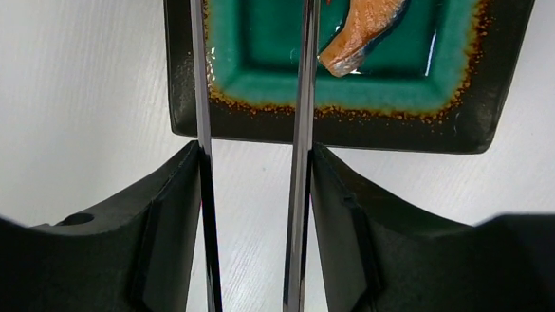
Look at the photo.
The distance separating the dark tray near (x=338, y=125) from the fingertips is 10.3 cm.
